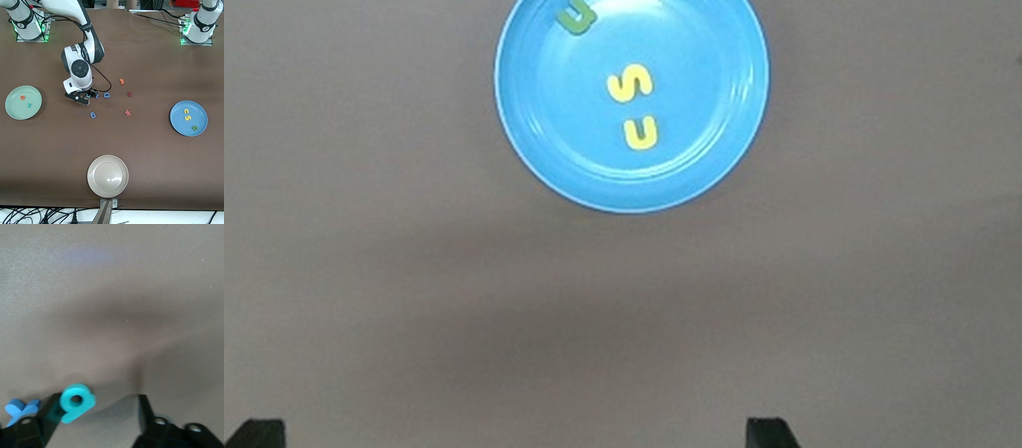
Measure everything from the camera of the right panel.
**Question:** I'm aiming for the blue plate at [723, 33]: left or right from here?
A. right
B. left
**Answer:** A. right

**Question:** In the gripper's own frame, where vertically is the blue plate at [723, 33] compared with the gripper's line of pointing?
A. 4.2 inches up
B. 4.2 inches down
**Answer:** A. 4.2 inches up

**Question:** Give me the depth of the blue plate at [723, 33].
A. 33.4 inches
B. 22.5 inches
**Answer:** B. 22.5 inches

